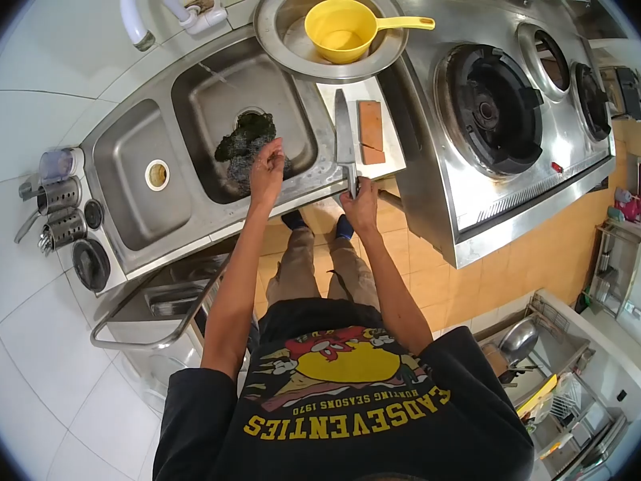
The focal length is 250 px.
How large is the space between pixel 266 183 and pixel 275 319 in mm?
302

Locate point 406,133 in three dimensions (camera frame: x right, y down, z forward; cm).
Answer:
(22.7, -28.2, 58.0)

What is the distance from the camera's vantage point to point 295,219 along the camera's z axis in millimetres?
1228

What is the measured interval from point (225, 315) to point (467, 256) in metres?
0.579

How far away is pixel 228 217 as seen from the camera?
1.971ft

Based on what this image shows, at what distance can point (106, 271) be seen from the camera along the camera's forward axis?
58.0 centimetres

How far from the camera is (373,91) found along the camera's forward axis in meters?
0.510

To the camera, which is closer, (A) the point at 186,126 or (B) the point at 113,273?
(A) the point at 186,126

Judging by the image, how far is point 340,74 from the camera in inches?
15.53

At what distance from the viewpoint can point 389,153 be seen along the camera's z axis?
562 mm

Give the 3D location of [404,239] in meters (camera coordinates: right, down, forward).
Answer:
(0.481, -0.008, 1.365)

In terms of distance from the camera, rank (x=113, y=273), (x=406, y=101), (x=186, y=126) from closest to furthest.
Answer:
1. (x=406, y=101)
2. (x=186, y=126)
3. (x=113, y=273)

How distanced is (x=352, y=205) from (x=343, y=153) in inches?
5.14

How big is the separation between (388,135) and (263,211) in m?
0.362

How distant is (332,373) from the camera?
0.894ft

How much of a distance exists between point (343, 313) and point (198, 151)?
1.856ft

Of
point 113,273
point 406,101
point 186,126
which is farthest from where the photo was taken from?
point 113,273

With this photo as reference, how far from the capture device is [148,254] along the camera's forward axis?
2.020 feet

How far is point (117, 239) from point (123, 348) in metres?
0.441

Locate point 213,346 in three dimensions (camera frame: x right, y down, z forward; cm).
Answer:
(-15.5, 15.4, 31.1)

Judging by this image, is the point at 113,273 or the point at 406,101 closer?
the point at 406,101

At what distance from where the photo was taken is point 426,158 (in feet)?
1.755
